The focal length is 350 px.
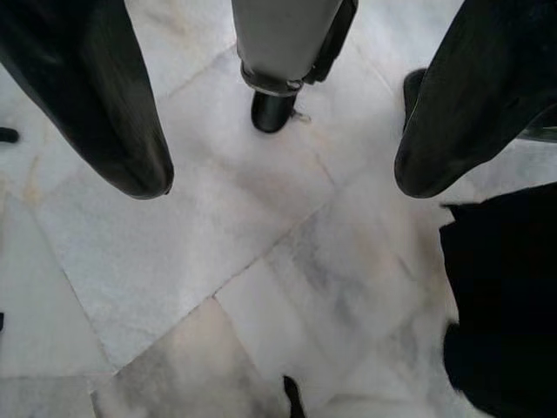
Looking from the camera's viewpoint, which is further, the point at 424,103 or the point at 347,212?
the point at 347,212

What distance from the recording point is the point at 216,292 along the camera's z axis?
0.627m

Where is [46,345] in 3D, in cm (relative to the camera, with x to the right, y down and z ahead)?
(-41.5, 23.0, 61.0)

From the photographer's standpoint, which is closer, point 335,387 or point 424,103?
point 424,103

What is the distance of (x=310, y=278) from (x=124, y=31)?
596mm

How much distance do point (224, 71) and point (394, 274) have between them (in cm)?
48.8

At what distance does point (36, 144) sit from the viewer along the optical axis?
1.927 feet

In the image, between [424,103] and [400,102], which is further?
[400,102]

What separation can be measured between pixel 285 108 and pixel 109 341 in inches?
20.37

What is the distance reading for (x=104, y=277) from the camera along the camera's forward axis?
2.000 ft

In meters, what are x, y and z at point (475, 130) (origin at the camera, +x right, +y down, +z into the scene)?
(0.040, -0.017, 0.068)

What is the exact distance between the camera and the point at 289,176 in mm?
626

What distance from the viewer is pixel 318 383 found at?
2.129ft

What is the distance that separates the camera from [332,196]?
0.634 meters

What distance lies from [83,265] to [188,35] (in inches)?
17.63

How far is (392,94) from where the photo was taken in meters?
0.633

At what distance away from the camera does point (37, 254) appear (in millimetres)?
597

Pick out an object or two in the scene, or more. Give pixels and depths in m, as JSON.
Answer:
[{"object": "white marble floor", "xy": [261, 252], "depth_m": 0.629}]
